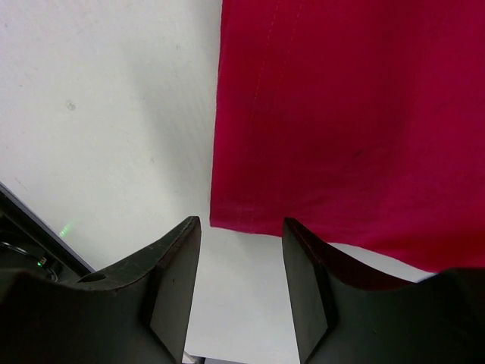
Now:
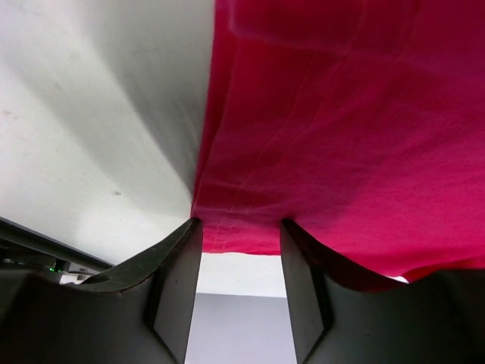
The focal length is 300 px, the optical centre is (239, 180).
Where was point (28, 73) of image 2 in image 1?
out of view
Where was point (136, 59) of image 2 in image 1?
out of view
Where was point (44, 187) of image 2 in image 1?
[13, 103]
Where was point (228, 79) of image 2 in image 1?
moved
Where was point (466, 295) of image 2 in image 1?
on the gripper
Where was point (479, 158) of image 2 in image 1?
out of view
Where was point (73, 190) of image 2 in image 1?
[36, 106]
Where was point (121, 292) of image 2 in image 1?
on the gripper
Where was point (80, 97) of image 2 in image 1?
out of view
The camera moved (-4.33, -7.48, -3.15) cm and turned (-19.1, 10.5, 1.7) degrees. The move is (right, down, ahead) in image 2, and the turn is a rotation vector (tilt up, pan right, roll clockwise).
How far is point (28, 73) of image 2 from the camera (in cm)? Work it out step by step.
Same point in image 1: out of view, so can't triangulate
Estimated depth ≈ 6.8 cm
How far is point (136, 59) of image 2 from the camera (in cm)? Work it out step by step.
Same point in image 1: out of view, so can't triangulate
Estimated depth ≈ 6.3 cm
